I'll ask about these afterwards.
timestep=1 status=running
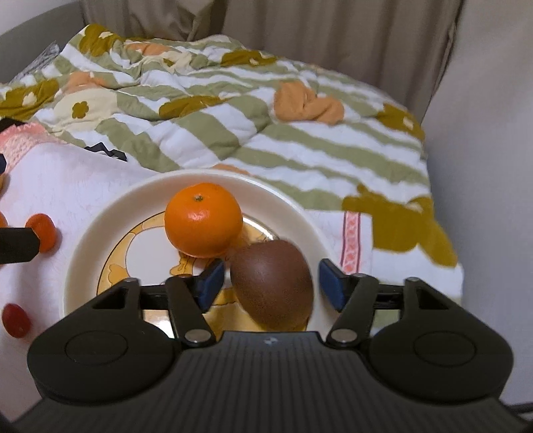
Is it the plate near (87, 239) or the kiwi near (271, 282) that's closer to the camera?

The kiwi.

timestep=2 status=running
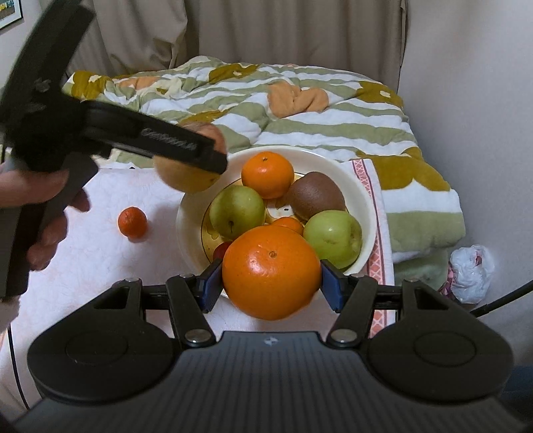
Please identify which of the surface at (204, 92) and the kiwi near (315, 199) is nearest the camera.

The kiwi near (315, 199).

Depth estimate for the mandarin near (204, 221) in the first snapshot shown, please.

Roughly 0.163 meters.

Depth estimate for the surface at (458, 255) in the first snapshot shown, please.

Roughly 0.557 meters.

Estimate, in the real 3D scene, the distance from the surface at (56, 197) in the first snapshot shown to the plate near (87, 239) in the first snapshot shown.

Roughly 0.117 meters.

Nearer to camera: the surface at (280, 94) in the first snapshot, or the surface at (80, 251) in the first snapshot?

The surface at (80, 251) in the first snapshot.

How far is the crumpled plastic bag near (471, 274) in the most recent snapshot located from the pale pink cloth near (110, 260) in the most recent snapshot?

Roughly 0.756 meters.

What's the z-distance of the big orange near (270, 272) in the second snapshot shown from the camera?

Roughly 0.112 meters.

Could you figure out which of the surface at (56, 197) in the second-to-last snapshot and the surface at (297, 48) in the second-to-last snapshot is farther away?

The surface at (297, 48) in the second-to-last snapshot.

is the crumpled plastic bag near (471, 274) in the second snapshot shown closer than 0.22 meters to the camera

No.

